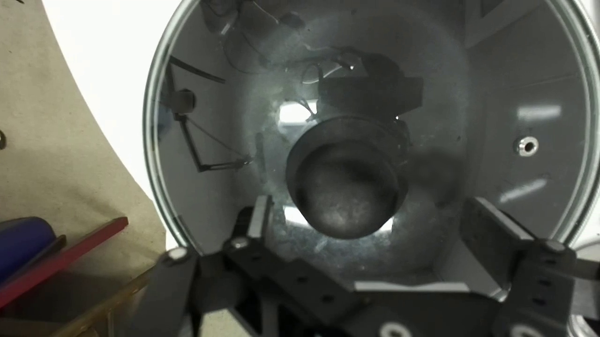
Input: Quick one: depth of the surface at (581,299)? Tell me briefly.
Output: Around 12 centimeters.
Input: In this picture, how far from the camera is the surface at (33,97)? Tell me briefly.
Output: I'd say 121 centimeters.
Input: Does the camera see the surface at (553,274) at a greater distance than the surface at (102,253)? (yes/no)
Output: no
Input: Say whether the surface at (53,115) is located less than 70 centimeters from the camera that shot this. (yes/no)
Output: no
Input: How far is the surface at (27,87) from me, looking through this camera? Tell me briefly.
Output: Around 121 centimeters.
